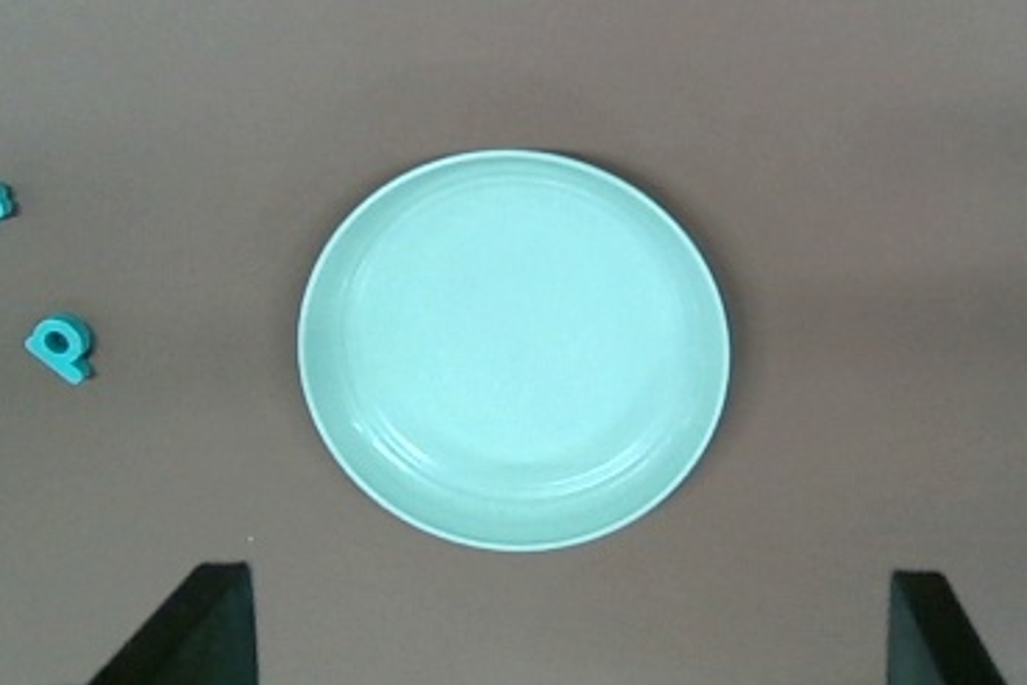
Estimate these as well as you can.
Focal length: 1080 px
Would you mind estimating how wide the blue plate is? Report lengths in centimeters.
19.8 cm

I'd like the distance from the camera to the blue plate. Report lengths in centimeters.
51.7 cm

